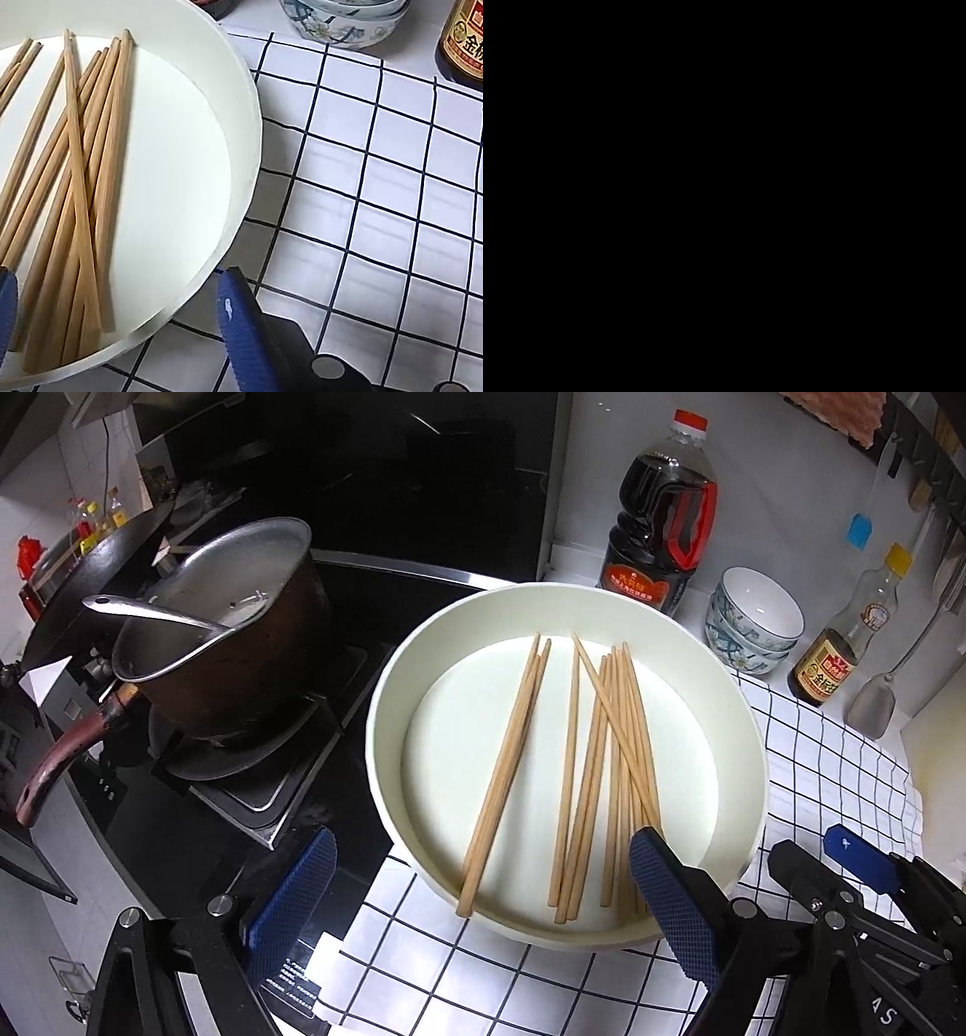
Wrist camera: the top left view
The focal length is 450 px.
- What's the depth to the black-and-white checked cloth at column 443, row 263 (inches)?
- 11.1 in.
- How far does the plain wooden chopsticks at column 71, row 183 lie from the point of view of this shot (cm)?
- Around 25.6 cm.
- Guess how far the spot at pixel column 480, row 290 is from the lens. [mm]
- The camera is 275 mm from the spot at pixel column 480, row 290.
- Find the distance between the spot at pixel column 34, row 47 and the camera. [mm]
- It's about 312 mm away.
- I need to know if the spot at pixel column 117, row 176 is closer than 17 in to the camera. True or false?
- True
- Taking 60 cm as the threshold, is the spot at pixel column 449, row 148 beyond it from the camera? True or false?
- False
